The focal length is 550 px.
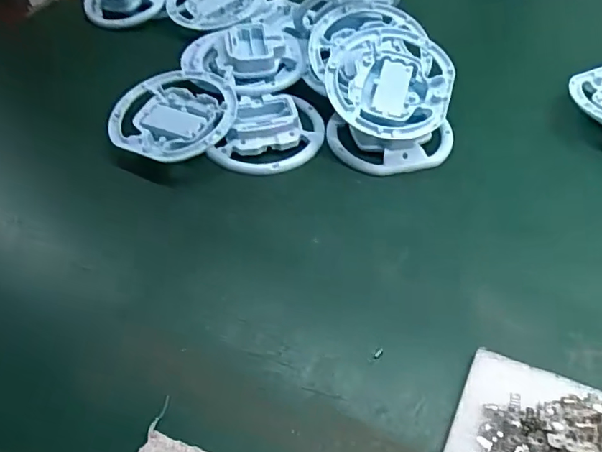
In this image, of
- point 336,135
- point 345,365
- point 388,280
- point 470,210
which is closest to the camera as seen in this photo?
point 345,365

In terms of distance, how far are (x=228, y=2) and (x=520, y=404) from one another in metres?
0.503

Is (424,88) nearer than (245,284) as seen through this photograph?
No

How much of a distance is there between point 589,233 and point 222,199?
0.280 m

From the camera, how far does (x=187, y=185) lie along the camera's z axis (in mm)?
456

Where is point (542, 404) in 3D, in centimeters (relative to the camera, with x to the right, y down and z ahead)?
(13.2, 9.8, 30.0)

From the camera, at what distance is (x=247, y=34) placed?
519 millimetres

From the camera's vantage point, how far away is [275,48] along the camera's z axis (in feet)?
1.655

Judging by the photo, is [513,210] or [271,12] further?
[271,12]

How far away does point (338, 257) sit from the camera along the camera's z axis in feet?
1.289

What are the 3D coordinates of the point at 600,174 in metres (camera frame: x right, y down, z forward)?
(0.245, -0.042, 0.450)

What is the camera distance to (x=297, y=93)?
1.649 feet

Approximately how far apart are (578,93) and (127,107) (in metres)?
0.392

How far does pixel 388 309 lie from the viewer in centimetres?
36.4

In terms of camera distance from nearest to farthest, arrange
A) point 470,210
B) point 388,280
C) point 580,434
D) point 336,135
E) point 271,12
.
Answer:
1. point 580,434
2. point 388,280
3. point 470,210
4. point 336,135
5. point 271,12

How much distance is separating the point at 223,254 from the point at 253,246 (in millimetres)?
23

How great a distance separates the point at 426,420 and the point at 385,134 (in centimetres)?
21.8

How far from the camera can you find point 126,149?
17.61 inches

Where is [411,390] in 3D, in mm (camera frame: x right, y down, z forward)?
(64, 96, 322)

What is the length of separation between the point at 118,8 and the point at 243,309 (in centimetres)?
41.1

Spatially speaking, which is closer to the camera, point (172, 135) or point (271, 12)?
point (172, 135)

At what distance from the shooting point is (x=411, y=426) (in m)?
0.307

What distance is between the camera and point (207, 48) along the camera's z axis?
0.531m
